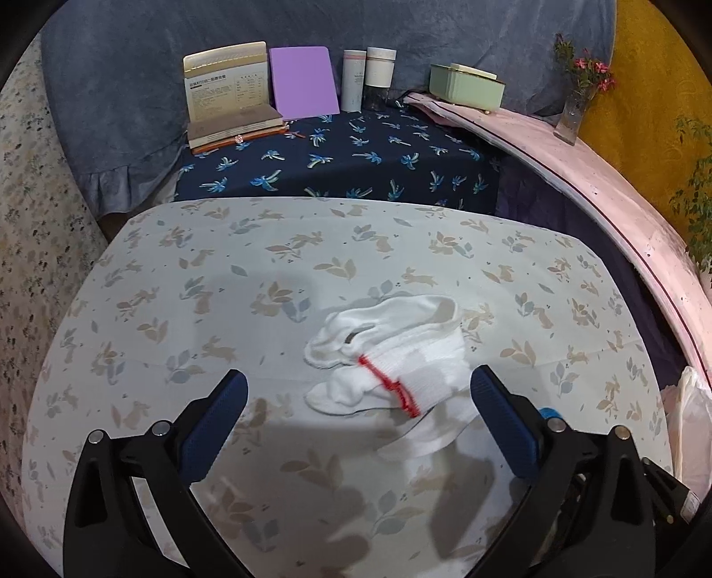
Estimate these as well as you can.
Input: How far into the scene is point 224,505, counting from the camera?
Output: 103 mm
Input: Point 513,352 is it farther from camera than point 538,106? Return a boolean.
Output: false
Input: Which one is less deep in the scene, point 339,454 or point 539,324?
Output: point 339,454
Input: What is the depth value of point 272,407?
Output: 148 mm
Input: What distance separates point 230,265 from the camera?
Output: 220 mm
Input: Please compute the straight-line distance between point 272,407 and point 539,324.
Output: 216 mm
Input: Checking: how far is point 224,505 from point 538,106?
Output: 1353 mm
